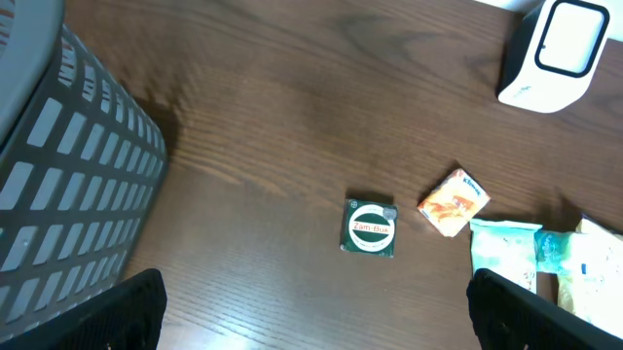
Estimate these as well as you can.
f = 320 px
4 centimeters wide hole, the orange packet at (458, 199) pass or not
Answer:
no
